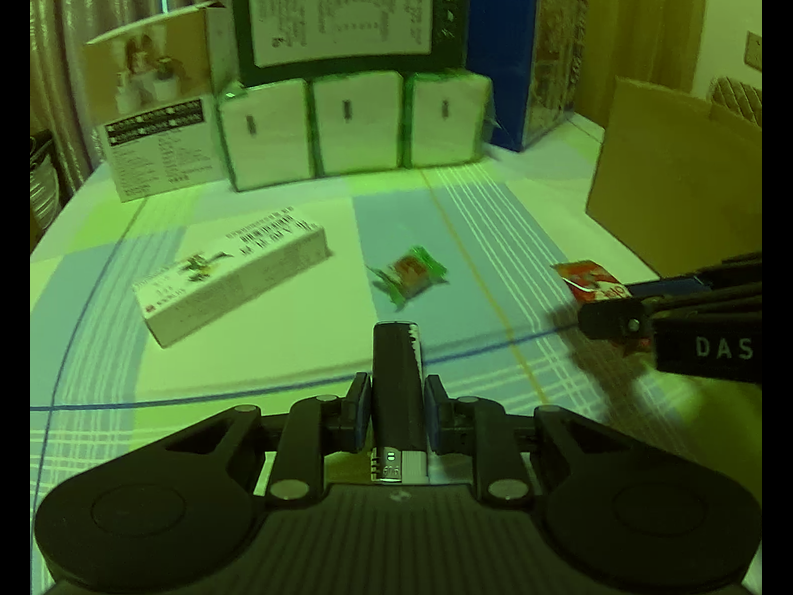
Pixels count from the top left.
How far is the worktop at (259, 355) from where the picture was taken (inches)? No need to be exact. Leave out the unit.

8

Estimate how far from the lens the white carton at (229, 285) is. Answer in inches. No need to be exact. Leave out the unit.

8

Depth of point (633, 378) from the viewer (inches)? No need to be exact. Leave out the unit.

7

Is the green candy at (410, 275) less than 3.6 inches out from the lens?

Nope.

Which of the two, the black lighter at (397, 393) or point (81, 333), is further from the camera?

point (81, 333)

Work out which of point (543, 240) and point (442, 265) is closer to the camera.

point (442, 265)

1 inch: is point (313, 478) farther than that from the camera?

Yep.

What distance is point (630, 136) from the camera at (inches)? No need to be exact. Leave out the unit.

9

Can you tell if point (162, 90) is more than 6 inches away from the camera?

Yep.

